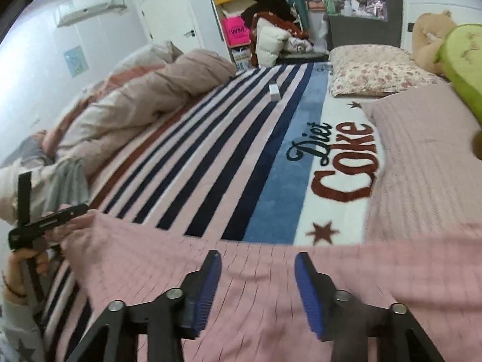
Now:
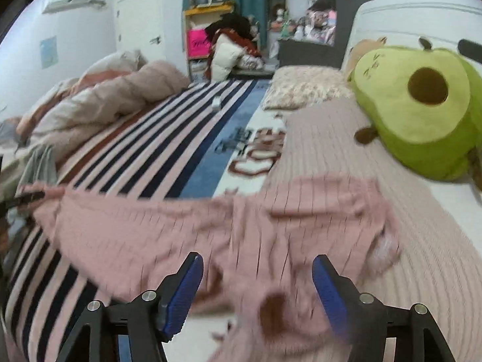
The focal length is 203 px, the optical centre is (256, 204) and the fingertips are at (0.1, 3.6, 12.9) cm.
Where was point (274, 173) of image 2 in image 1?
[381, 199]
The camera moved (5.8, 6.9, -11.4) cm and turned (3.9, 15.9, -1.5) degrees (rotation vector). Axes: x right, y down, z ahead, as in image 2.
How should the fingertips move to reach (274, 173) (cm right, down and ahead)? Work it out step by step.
In image 1: (381, 199)
Lens distortion: large, but it mostly cancels out here
Corrected for the turn = (381, 199) rotated by (-3.9, -15.9, 1.5) degrees = (313, 215)
Parallax in y = 215 - 173 = 42 px
Pixels from centre = 215 - 204 = 11 px
Depth = (focal length × move down - pixels from centre × move ahead) / parallax = (203 × 6.9 - 11 × (-11.4)) / 42 = (1400.7 - (-125.4)) / 42 = 1526.1 / 42 = 36.3 cm
Right of the camera ≈ 3.3 cm
Down from the camera ≈ -5.4 cm
Offset = (right, down, depth) - fingertips = (3.3, -5.4, 36.3) - (0.1, 3.6, 12.9) = (3.2, -9.0, 23.4) cm
Would the fingertips close on that exact spot? no
